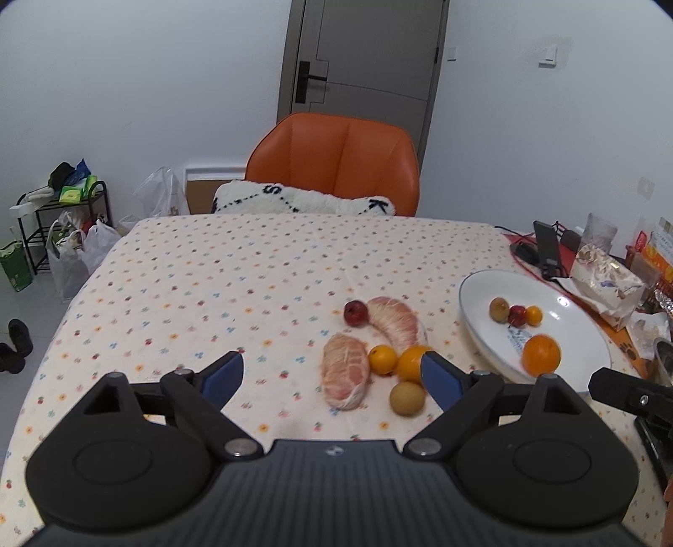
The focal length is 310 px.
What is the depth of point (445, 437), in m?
0.063
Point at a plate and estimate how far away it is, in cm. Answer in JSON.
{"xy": [585, 352], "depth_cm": 27.4}
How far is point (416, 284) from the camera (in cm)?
38.6
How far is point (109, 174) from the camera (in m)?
1.380
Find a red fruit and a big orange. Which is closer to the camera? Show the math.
Red fruit: pixel (356, 314), depth: about 29.8 cm
Big orange: pixel (541, 356), depth: about 24.5 cm
Comparison: 24.5 < 29.8
Closer to the camera: big orange
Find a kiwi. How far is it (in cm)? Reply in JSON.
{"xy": [407, 396], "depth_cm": 21.7}
